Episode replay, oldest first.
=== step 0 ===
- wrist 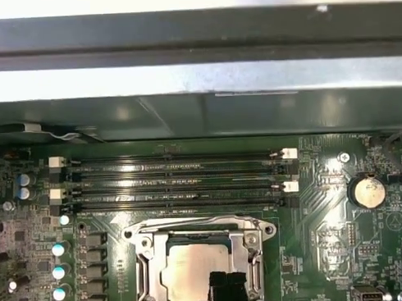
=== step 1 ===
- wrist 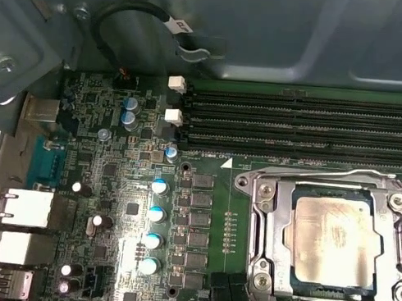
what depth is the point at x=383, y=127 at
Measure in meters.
The depth is 0.183 m.

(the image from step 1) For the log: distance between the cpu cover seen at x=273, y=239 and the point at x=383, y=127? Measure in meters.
About 0.091 m apart.

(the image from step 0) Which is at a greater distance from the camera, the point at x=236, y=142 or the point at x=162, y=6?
The point at x=236, y=142 is further away.

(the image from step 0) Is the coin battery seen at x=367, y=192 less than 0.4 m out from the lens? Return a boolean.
True

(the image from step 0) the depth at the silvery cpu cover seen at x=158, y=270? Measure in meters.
0.209 m, roughly.

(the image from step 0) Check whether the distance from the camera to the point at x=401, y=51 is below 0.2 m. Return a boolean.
True

